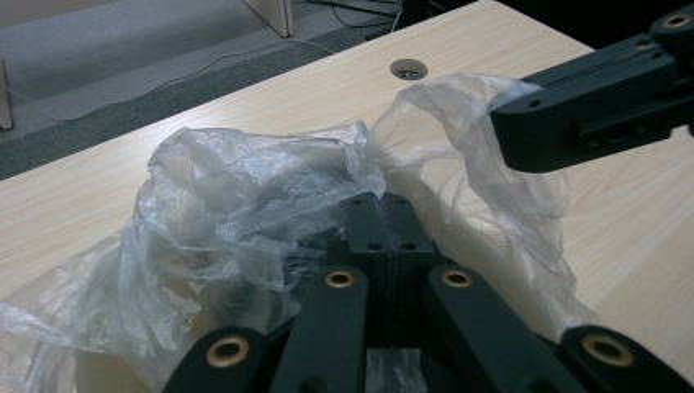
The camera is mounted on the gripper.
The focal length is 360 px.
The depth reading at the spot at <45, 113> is 1.37 m.
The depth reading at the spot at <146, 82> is 1.50 m.
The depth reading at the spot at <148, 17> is 1.85 m.
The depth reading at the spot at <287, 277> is 0.11 m.
